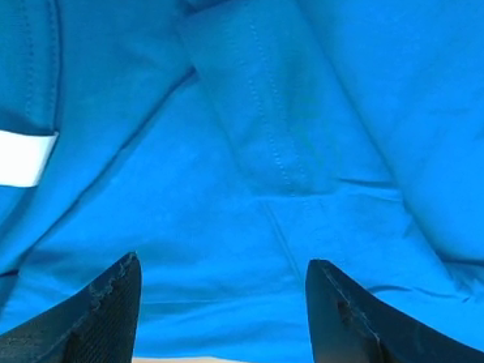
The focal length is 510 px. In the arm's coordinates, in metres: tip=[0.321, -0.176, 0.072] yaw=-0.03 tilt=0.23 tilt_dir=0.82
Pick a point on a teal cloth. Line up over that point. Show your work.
Teal cloth: at (368, 84)
Where the gripper would land: (205, 156)
Offset right in the image ≈ 0.059 m
Offset up in the image ≈ 0.026 m
Image right, in the arm's axes = (cos(yaw), sin(yaw)) = (cos(-0.03), sin(-0.03)) = (1.000, -0.030)
Image up, in the arm's axes = (-sin(yaw), cos(yaw)) = (0.030, 1.000)
Move = offset right × image right + offset up × image up = 0.059 × (1.000, -0.030) + 0.026 × (0.030, 1.000) = (0.060, 0.024) m
Target = tip + move = (0.321, -0.176) + (0.060, 0.024) = (0.381, -0.152) m
Length of the move = √(0.060² + 0.024²) = 0.065 m
Lined up to begin with (within 0.02 m)? 0.065 ≥ 0.02, so no
